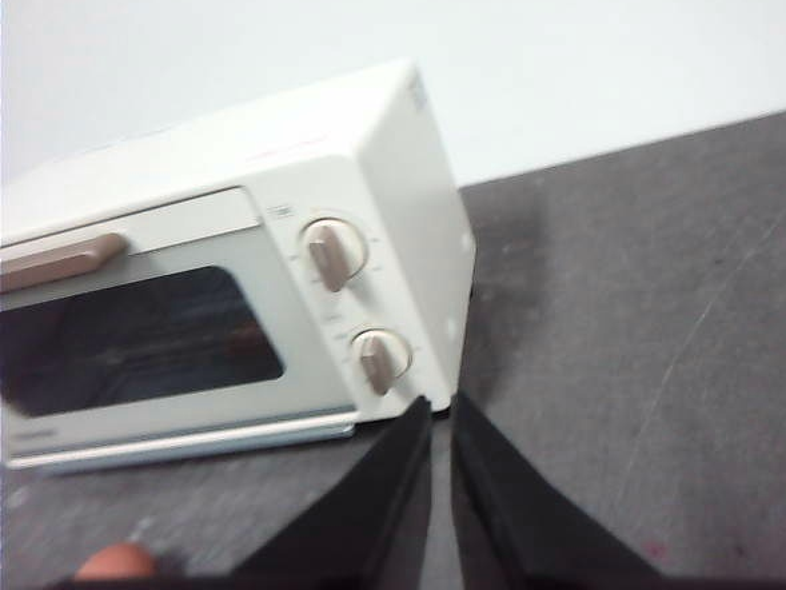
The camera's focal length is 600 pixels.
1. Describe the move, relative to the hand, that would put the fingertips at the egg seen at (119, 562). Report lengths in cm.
left: 17.6 cm, down: 20.0 cm, forward: 14.8 cm
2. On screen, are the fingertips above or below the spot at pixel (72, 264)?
below
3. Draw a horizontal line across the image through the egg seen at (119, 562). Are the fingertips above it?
yes
